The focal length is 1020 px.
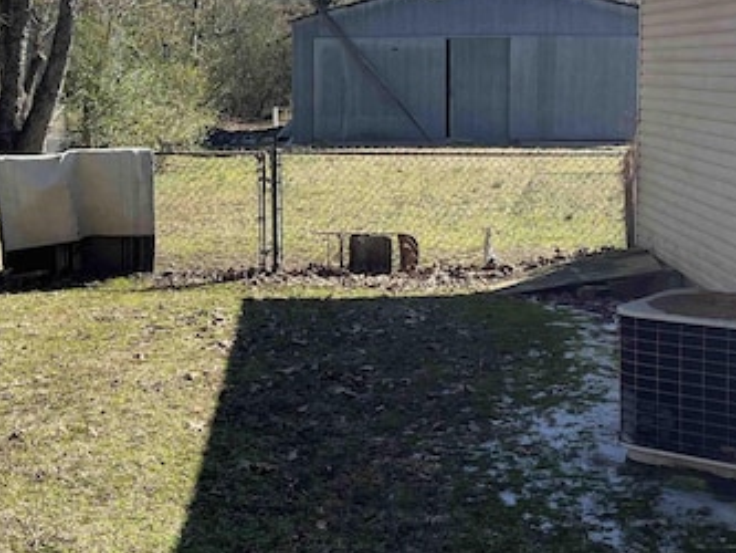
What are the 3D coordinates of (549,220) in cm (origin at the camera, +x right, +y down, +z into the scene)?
(208, -66, 1185)

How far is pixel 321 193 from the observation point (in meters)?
14.3

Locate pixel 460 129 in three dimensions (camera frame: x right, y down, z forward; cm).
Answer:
(222, -354, 2437)

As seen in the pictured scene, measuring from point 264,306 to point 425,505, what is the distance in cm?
361

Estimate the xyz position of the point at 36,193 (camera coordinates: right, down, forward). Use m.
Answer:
(-2.78, -0.69, 8.35)

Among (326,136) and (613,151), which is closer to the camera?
(613,151)

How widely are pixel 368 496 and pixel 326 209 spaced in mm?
8642

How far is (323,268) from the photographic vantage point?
889 centimetres

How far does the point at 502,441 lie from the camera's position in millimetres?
4879

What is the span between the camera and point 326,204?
13.1 m

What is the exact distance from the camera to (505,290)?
26.3 feet

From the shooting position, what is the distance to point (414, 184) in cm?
1544

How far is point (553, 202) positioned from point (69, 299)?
23.7 feet

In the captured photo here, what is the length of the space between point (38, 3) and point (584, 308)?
1532 cm

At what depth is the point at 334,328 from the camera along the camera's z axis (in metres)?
6.94

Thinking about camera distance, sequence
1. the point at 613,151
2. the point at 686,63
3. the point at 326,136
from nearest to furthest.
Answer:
the point at 686,63, the point at 613,151, the point at 326,136

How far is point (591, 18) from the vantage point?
23.8 metres

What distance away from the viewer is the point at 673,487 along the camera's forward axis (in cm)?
431

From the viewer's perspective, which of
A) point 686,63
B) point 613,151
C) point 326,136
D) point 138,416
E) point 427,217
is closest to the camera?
point 138,416

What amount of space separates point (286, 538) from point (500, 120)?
21336 mm

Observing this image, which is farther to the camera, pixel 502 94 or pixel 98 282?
pixel 502 94

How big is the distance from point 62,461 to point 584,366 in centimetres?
301

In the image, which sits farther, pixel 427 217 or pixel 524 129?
pixel 524 129
